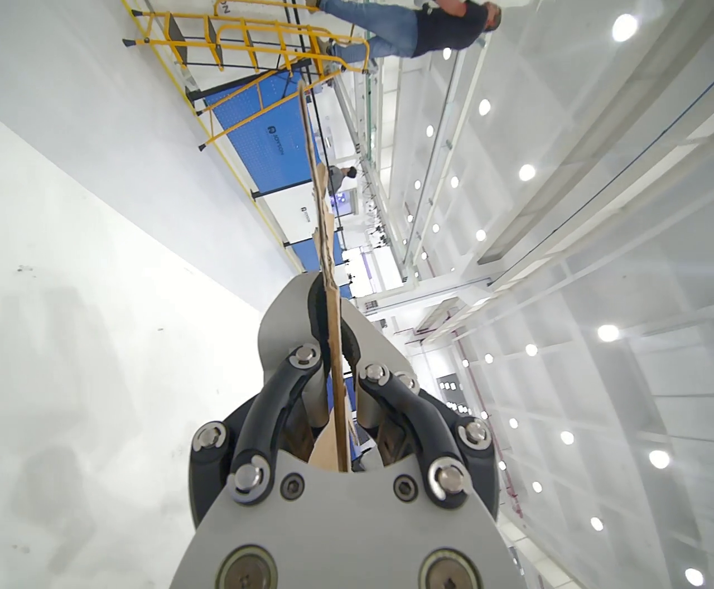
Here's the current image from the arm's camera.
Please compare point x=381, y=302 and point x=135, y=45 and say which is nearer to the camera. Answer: point x=135, y=45
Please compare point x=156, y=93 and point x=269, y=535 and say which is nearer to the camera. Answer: point x=269, y=535
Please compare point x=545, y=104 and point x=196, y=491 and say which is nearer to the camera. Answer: point x=196, y=491
